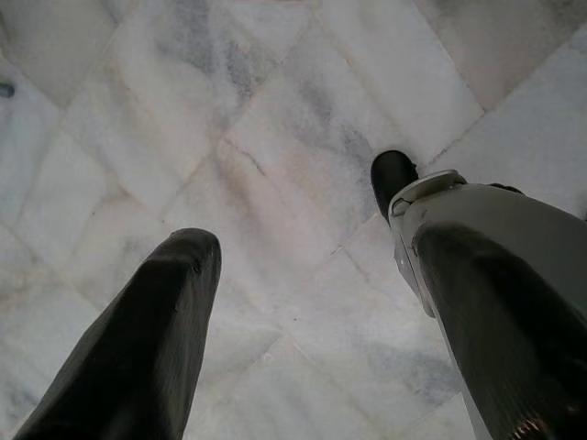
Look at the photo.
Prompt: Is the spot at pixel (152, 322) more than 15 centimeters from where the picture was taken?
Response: No

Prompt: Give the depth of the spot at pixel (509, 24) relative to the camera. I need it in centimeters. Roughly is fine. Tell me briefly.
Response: The spot at pixel (509, 24) sits 53 centimeters from the camera.

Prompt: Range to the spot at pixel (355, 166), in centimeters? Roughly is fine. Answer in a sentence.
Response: The distance between the lens and the spot at pixel (355, 166) is 60 centimeters.

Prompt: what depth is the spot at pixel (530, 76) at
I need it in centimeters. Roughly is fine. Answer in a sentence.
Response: The distance between the lens and the spot at pixel (530, 76) is 53 centimeters.

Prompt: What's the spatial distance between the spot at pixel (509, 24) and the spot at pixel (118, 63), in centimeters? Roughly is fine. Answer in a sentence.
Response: The Euclidean distance from the spot at pixel (509, 24) to the spot at pixel (118, 63) measures 64 centimeters.

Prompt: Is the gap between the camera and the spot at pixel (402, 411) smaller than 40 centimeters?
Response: No

